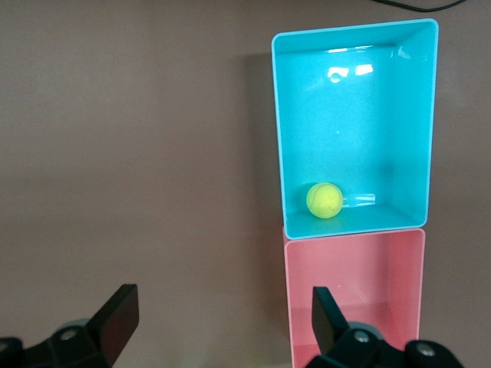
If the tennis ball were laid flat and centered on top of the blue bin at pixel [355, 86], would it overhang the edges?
No

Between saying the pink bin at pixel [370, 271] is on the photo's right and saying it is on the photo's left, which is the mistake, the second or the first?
The second

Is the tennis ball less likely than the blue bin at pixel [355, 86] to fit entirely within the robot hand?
No

